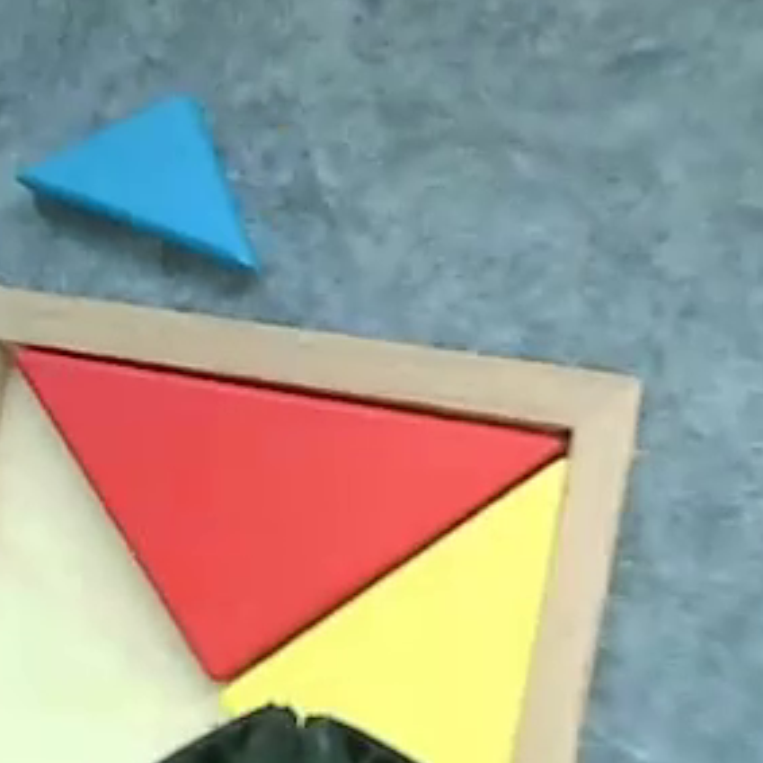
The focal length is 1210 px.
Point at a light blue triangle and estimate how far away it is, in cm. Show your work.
Pixel: (146, 173)
Edges: (137, 225), (182, 98)
Apparent size = √((182 − 137)² + (225 − 98)²) = 135 px
Physical size ≈ 2.4 cm
Distance = focal length × physical size / apparent size = 1210 × 2.4 / 135 = 21.5 cm
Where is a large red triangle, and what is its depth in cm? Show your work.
Pixel: (260, 500)
Edges: (246, 666), (291, 392)
Apparent size = √((291 − 246)² + (666 − 392)²) = 278 px
Physical size ≈ 4.6 cm
Distance = focal length × physical size / apparent size = 1210 × 4.6 / 278 = 20.0 cm
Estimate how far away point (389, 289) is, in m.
0.211
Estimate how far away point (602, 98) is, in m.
0.208
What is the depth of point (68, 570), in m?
0.212
